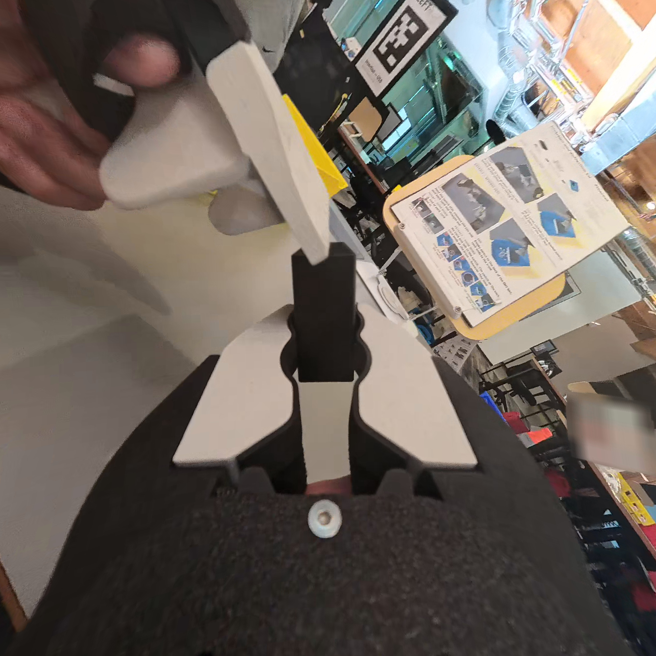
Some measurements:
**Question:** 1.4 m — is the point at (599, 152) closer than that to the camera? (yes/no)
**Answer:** No.

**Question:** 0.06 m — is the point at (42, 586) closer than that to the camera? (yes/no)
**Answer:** No.

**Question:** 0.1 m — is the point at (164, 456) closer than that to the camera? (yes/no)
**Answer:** Yes.

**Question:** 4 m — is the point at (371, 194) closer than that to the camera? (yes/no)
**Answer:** Yes.

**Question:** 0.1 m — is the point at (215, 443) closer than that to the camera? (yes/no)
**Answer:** Yes.

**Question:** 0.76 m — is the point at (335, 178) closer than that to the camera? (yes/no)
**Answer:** Yes.

